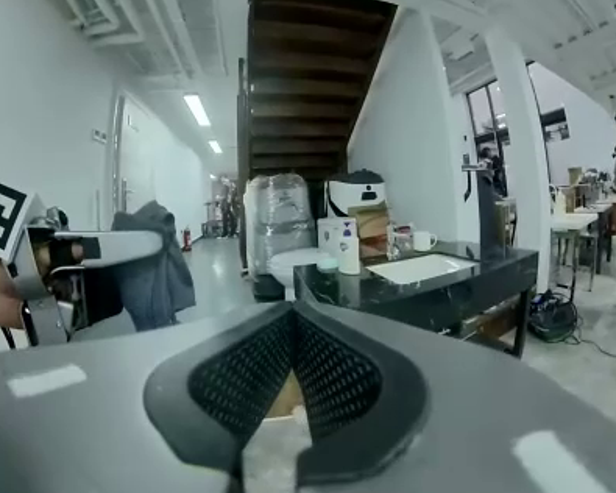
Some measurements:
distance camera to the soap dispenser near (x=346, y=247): 0.90 metres
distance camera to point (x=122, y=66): 1.49 metres
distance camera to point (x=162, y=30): 1.14 metres
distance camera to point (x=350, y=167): 2.88 metres
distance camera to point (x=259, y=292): 1.95 metres
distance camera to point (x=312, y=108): 2.19 metres
